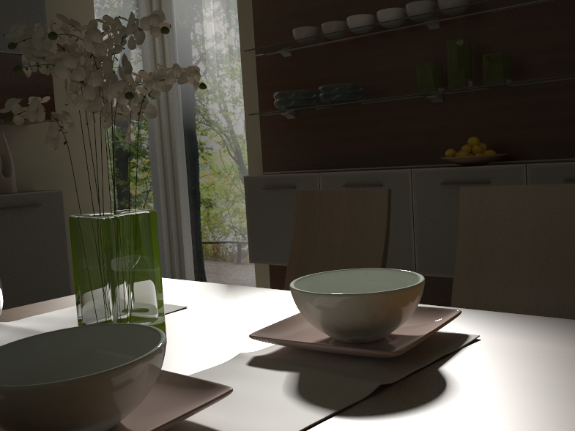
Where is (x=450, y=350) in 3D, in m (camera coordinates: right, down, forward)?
(0.26, 0.22, 1.04)

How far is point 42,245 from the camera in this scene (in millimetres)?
4117

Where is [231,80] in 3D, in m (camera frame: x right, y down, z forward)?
(-0.41, -1.01, 4.87)

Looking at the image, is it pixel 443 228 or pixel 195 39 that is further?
pixel 195 39

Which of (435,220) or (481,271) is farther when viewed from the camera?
(435,220)

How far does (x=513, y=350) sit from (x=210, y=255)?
4.30m

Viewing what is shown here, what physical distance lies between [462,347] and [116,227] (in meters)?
0.61

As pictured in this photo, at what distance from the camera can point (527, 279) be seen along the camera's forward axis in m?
1.60

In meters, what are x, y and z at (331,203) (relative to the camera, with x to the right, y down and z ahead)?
(0.14, -0.04, 2.04)

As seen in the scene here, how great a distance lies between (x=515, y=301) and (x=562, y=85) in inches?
77.1

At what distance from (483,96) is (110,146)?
287 centimetres

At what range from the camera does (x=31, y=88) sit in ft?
13.3

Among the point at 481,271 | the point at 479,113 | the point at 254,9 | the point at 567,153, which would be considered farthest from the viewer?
the point at 254,9

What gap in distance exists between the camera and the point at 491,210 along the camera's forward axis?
1.70 metres

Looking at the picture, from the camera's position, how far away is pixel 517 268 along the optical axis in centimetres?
163

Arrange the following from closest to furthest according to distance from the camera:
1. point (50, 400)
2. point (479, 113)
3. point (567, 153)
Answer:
point (50, 400) → point (567, 153) → point (479, 113)

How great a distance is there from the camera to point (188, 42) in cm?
513

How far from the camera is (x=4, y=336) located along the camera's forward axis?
1.35m

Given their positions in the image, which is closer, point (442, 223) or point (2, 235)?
point (442, 223)

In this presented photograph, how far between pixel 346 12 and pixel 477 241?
2.62 meters

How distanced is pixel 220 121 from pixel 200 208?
734 mm

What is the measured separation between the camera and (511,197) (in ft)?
5.47

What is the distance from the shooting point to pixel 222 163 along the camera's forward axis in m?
5.03
